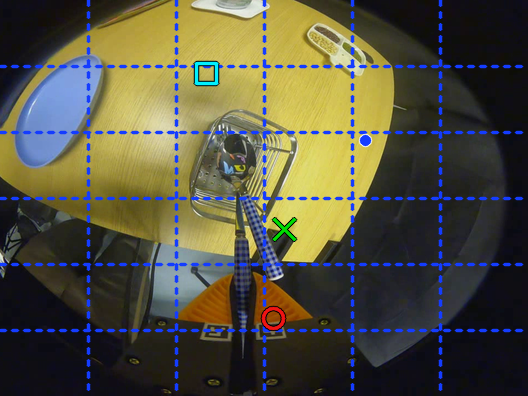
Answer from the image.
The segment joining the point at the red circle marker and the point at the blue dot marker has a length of 0.39 metres.
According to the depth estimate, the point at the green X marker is 0.32 metres from the camera.
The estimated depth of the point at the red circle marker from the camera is 0.07 metres.
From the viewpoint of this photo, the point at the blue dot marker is 0.32 metres away.
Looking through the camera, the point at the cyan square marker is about 0.18 metres away.
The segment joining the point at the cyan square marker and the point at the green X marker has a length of 0.31 metres.
